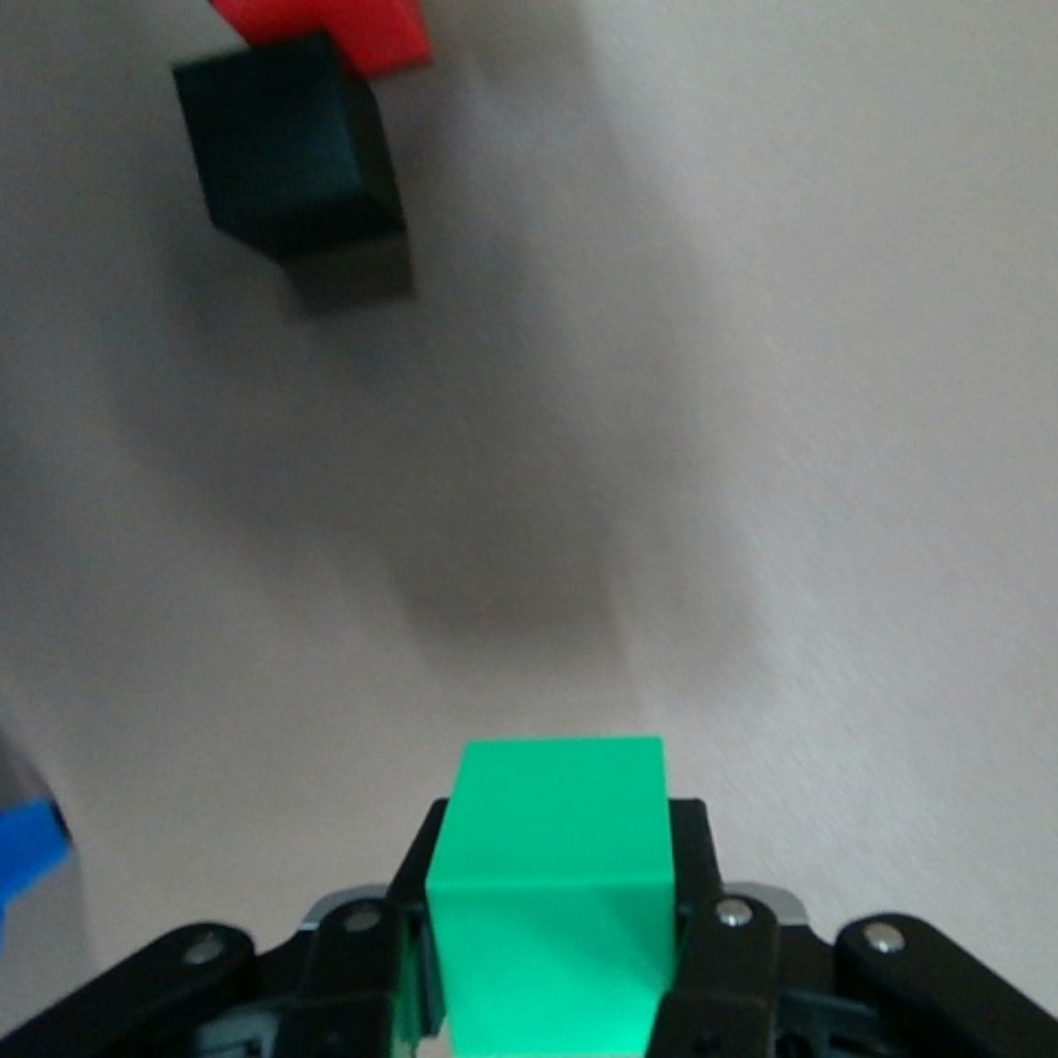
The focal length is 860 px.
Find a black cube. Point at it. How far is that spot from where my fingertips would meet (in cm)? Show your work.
Where the fingertips would meet: at (568, 843), depth ~ 16.4 cm
Black cube: at (296, 162), depth ~ 17.5 cm
Forward = object depth - fingertip depth = 17.5 - 16.4 = 1.1 cm
Right of the fingertips ~ -5.7 cm
Down from the fingertips ~ -13.6 cm
Distance = sqrt(forward**2 + right**2 + down**2) = sqrt(1.1**2 + (-5.7)**2 + (-13.6)**2) = 14.8 cm
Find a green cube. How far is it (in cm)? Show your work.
Pixel: (554, 882)
Opposite edges: (426, 897), (675, 897)
Span in the image = 675 - 426 = 249 px
True span ~ 3.4 cm
Depth = focal length * true span / span in the image = 860 * 3.4 / 249 = 11.7 cm
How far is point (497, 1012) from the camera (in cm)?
12.2
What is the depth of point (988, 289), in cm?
21.1
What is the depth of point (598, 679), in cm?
22.0
